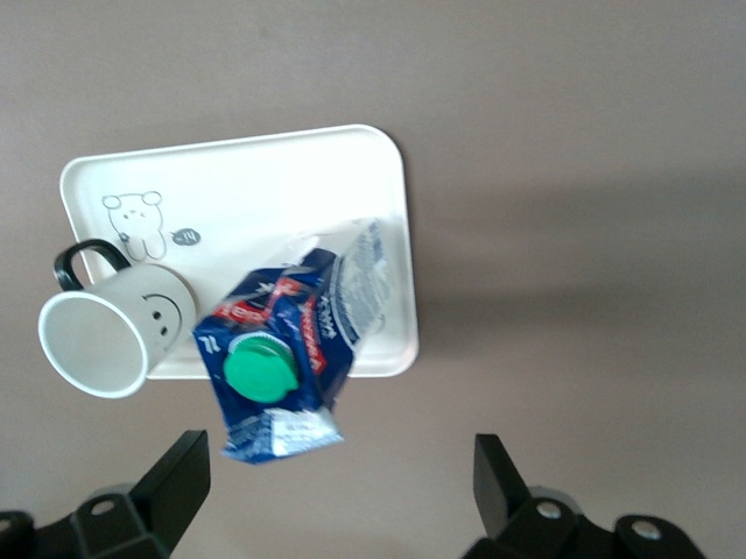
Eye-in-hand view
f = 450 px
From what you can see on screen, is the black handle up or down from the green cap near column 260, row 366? up
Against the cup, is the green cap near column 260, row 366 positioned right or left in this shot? right
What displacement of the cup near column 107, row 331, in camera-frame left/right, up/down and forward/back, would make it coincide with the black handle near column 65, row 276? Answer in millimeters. 4 mm to the left, 48 mm up and 48 mm back
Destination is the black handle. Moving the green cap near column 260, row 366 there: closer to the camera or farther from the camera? farther
